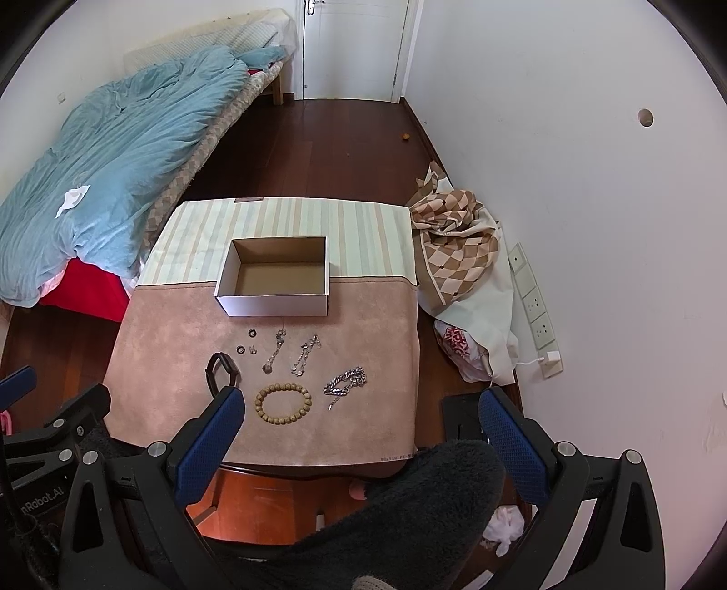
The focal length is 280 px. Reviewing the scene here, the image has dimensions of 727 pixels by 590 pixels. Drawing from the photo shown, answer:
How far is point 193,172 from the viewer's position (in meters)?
0.711

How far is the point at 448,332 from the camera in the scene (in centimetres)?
81.4

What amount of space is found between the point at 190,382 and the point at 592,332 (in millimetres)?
855

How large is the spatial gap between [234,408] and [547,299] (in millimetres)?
834

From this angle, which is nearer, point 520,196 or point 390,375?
point 390,375

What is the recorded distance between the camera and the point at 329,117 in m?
1.753

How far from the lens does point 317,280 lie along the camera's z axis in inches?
19.77

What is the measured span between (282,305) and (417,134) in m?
1.875

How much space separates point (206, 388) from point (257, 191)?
1167 mm

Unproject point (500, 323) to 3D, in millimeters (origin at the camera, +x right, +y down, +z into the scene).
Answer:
(425, 47, 780)

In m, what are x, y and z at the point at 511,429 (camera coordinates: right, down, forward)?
(0.051, 0.041, 0.079)

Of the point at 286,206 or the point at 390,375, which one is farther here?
the point at 286,206

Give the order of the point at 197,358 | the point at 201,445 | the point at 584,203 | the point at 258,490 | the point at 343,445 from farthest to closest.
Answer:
the point at 258,490 → the point at 584,203 → the point at 197,358 → the point at 343,445 → the point at 201,445

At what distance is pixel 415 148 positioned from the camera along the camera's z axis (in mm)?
1608

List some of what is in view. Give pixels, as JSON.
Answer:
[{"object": "wooden bead bracelet", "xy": [283, 403]}, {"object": "chunky silver chain", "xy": [346, 381]}, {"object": "black band", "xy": [225, 364]}]

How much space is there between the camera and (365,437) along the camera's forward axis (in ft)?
1.259

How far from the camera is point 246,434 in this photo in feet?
1.198

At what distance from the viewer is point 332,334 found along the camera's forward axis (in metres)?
0.460
